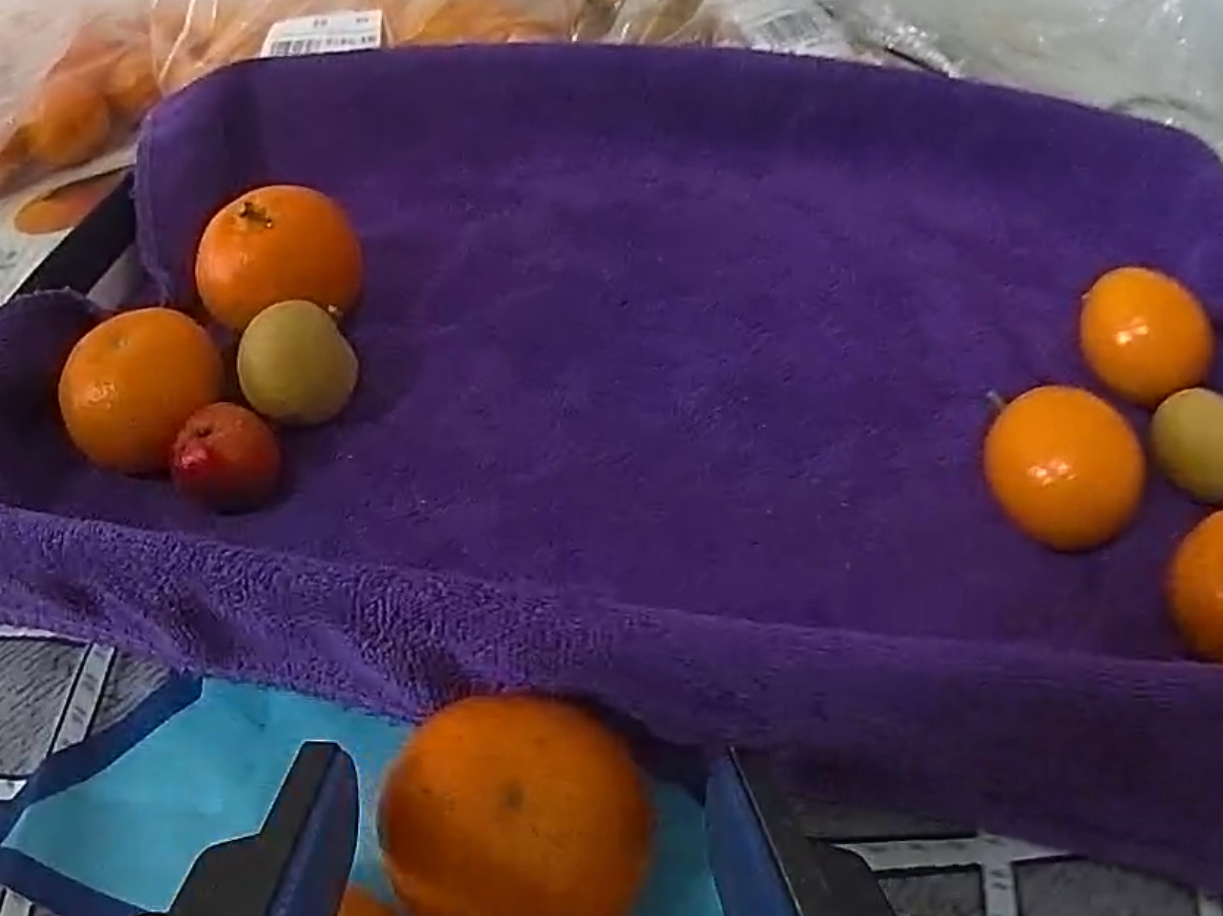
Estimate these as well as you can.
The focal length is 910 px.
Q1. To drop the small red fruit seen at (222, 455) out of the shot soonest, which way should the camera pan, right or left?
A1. right

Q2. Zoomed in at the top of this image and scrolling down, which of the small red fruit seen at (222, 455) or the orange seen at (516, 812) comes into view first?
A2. the small red fruit

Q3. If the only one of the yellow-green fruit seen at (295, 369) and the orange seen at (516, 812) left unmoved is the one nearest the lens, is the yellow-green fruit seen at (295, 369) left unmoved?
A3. no

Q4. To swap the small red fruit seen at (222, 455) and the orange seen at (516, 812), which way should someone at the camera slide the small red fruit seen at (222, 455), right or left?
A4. right

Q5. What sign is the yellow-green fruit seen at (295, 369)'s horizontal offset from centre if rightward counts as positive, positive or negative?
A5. negative

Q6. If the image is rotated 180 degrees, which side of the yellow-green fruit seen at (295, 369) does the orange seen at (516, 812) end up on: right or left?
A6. left

